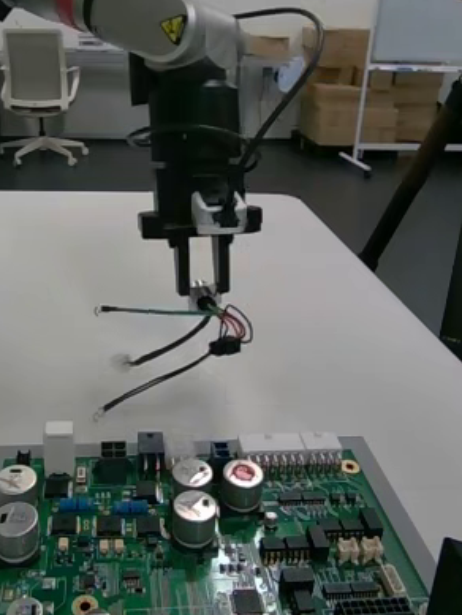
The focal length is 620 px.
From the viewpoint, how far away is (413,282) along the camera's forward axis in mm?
3061

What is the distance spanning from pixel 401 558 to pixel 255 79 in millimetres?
5467

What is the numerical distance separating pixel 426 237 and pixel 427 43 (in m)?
1.978

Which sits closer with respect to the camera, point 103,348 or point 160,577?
point 160,577

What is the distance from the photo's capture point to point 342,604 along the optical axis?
24.0cm

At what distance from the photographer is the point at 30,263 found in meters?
0.880

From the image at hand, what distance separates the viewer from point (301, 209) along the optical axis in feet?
4.138

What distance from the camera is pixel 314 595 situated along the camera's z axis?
24.8 cm

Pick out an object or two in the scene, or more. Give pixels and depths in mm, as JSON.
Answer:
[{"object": "board", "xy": [189, 601], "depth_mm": 240}, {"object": "harness", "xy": [182, 335], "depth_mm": 717}]

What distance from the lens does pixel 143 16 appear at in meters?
0.522

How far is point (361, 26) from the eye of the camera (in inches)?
213.65

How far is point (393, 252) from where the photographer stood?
3.430m

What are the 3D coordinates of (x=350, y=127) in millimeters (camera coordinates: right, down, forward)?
(1000, -1523, 5249)

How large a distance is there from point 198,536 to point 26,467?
8.0 cm

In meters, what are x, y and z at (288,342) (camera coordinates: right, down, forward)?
(0.066, 0.039, 0.743)

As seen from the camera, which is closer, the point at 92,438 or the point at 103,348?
the point at 92,438

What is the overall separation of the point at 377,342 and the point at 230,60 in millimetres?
377

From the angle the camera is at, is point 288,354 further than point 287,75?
No
